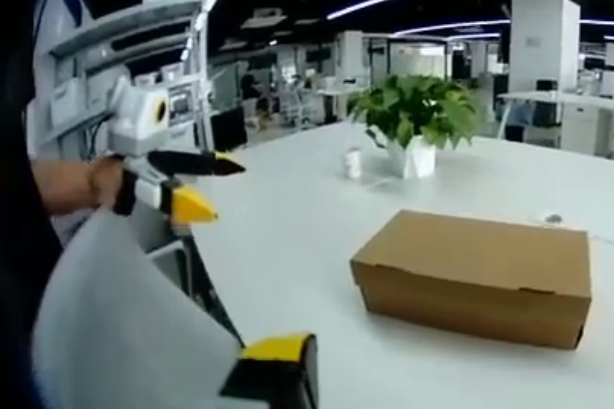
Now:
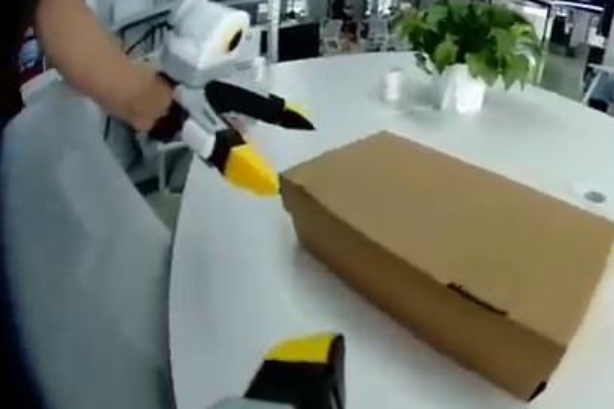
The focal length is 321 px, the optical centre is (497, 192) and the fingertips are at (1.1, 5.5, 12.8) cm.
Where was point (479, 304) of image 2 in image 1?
[536, 293]
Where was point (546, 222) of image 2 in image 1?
[545, 243]
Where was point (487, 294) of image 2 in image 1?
[538, 287]
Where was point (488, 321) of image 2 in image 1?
[542, 302]
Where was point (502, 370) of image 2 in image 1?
[549, 333]
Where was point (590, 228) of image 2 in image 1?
[569, 239]
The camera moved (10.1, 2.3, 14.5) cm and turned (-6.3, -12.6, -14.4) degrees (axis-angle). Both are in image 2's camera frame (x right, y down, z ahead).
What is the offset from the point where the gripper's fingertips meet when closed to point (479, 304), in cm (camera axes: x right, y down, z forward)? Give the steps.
Match in image 1: (536, 293)
Lens distortion: small
With the camera's turn undone = (536, 293) rotated by (6.3, 12.6, 14.4) degrees = (585, 274)
Shift in x = 585 - 479 = 106 px
Pixels from centre = 585 - 497 = 88 px
Depth = (focal length × move right - pixels from centre × move ahead) / shift = (321 × 10.1 - 88 × 14.5) / 106 = (3242.1 - 1276) / 106 = 1966.1 / 106 = 18.5 cm
Right of the camera ≈ -1.1 cm
Down from the camera ≈ 6.8 cm
Offset = (right, down, depth) - fingertips = (-1.1, 6.8, 18.5) - (1.1, 5.5, 12.8) = (-2.2, 1.3, 5.7) cm
Would closing now pinch that exact spot? no
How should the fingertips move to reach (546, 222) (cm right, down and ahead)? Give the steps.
Match in image 1: (545, 243)
Lens distortion: small
With the camera's turn undone = (545, 243) rotated by (6.3, 12.6, 14.4) degrees = (608, 229)
Shift in x = 608 - 546 = 62 px
Pixels from centre = 608 - 497 = 111 px
Depth = (focal length × move right - pixels from centre × move ahead) / shift = (321 × 10.1 - 111 × 14.5) / 62 = (3242.1 - 1609.5) / 62 = 1632.6 / 62 = 26.3 cm
Right of the camera = (x - centre x) × depth / focal length = (546 - 497) × 26.3 / 321 = 4.0 cm
Down from the camera = (y - centre y) × depth / focal length = (222 - 192) × 26.3 / 321 = 2.5 cm
Offset = (right, down, depth) - fingertips = (4.0, 2.5, 26.3) - (1.1, 5.5, 12.8) = (2.9, -3.0, 13.5) cm
Would closing now pinch that exact spot? no
